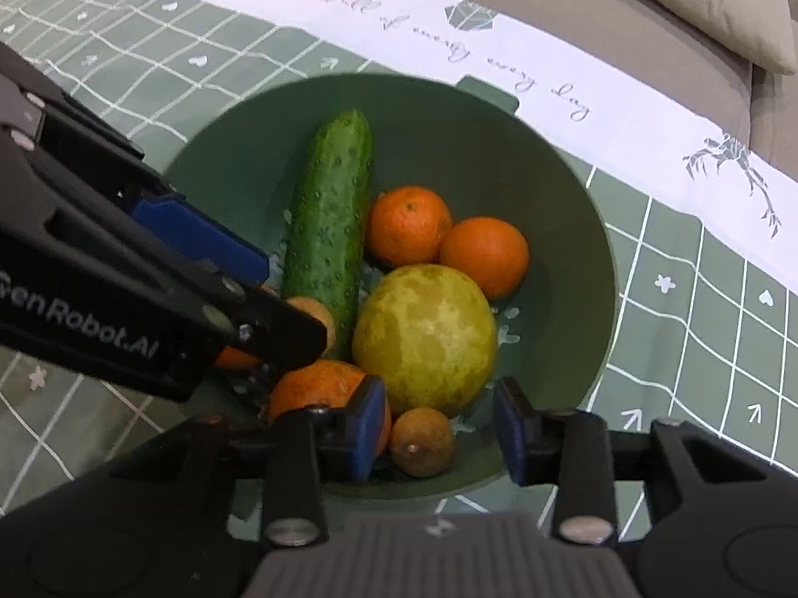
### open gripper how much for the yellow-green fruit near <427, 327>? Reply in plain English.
The true width of the yellow-green fruit near <427, 327> is 59 mm.

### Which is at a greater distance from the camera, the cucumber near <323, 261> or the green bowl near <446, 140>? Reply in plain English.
Of the cucumber near <323, 261> and the green bowl near <446, 140>, the one with the larger depth is the green bowl.

